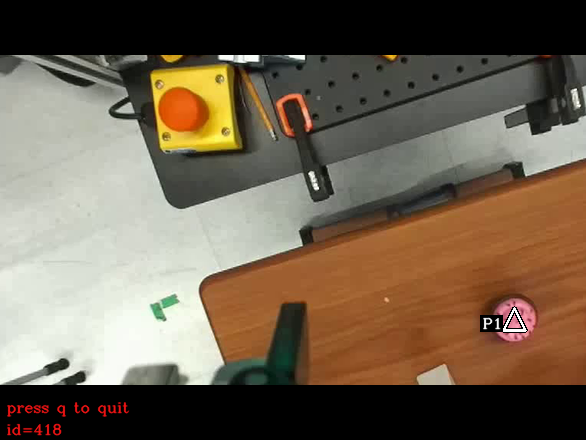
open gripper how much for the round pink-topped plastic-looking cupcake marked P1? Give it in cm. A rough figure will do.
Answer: 5 cm
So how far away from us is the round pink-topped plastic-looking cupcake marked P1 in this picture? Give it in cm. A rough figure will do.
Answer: 59 cm
